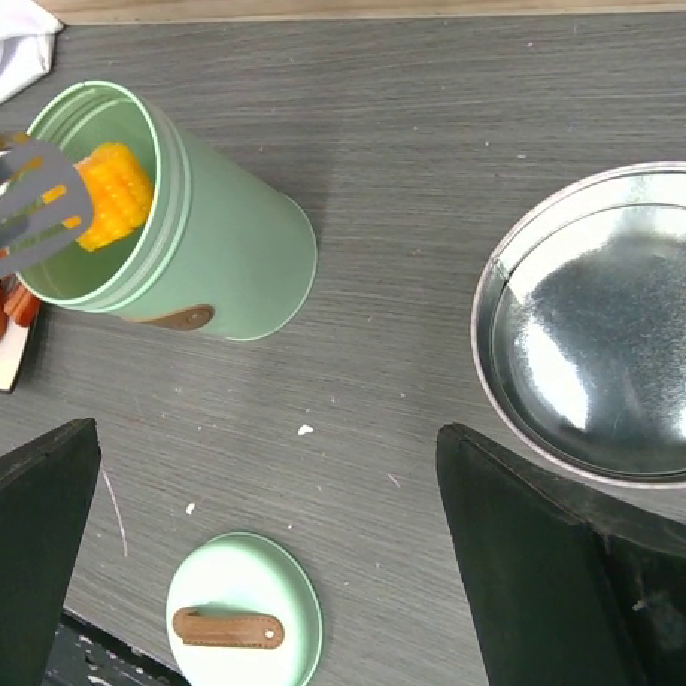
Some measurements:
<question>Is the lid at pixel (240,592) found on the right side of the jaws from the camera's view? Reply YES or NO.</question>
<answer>NO</answer>
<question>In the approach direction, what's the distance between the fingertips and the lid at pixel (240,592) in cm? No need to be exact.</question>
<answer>~4 cm</answer>
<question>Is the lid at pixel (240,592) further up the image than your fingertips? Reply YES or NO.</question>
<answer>NO</answer>
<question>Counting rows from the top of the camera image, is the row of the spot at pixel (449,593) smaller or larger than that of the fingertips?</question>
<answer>larger</answer>
